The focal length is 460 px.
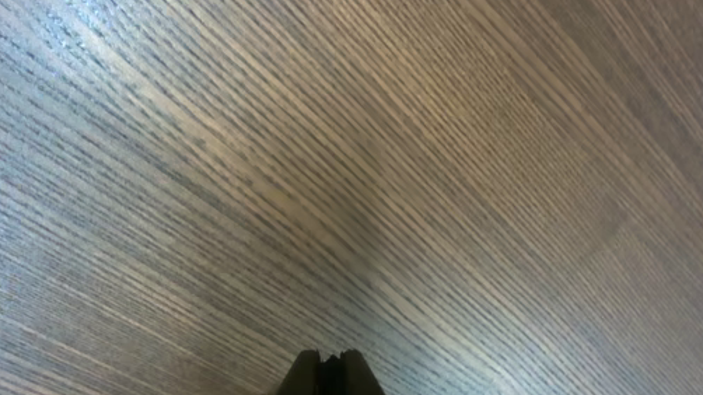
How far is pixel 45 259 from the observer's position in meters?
0.127

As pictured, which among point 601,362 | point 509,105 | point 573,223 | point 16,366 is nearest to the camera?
point 16,366

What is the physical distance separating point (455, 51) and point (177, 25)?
0.091 meters

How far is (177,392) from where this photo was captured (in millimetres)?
147

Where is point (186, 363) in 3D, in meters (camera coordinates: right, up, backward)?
(-0.054, -0.055, -0.146)

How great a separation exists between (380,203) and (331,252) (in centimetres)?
2.4

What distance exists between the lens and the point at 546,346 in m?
0.198

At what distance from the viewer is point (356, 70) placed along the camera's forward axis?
0.488 feet

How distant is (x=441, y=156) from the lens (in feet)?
0.540

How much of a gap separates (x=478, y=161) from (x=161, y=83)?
0.111m

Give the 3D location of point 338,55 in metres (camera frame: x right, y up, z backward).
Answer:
(-0.004, 0.045, -0.146)

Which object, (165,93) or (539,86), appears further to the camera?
(539,86)

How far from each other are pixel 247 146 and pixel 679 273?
0.691 ft

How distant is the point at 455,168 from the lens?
16.7 cm

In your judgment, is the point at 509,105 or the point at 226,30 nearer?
the point at 226,30

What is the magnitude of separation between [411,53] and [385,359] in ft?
0.364

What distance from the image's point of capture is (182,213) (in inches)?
5.43

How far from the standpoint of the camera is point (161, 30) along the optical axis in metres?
0.128

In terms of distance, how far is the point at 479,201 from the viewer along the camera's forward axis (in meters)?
0.173

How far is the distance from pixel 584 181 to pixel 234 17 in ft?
0.487

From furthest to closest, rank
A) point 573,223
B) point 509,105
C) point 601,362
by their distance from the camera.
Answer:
point 601,362 → point 573,223 → point 509,105

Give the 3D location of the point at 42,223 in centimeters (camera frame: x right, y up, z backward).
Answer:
(-8.8, -0.7, -12.5)

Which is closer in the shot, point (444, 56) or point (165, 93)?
point (165, 93)
